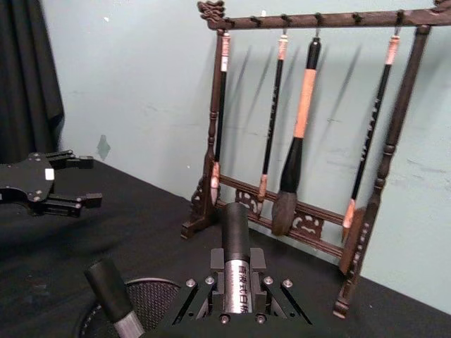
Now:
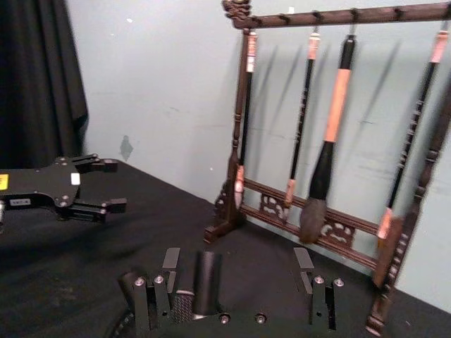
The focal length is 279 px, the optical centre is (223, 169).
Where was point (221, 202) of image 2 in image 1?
[198, 198]
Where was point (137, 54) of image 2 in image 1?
[114, 53]
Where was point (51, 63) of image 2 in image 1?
[24, 61]
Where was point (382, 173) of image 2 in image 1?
[348, 168]
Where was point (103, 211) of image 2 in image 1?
[78, 206]
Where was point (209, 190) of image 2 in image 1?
[186, 188]
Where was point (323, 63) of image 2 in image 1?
[292, 63]
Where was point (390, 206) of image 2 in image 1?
[354, 198]
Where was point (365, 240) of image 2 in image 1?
[332, 230]
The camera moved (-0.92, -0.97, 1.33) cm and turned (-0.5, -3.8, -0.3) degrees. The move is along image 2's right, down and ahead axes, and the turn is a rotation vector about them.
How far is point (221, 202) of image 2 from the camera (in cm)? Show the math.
Same point in image 1: (198, 198)
Lens distortion: small
Without the rotation = (198, 198) rotated by (0.5, 3.8, 0.3) degrees = (216, 195)
Shift in y = 195 - 202 = -7 px, too small to triangulate
Depth: about 45.5 cm
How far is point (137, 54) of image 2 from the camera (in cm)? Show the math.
Same point in image 1: (114, 53)
Lens distortion: small
Without the rotation = (114, 53) rotated by (0.5, 3.8, 0.3) degrees = (135, 52)
Shift in x = 135 - 137 = -2 px, too small to triangulate
Depth: about 66.4 cm
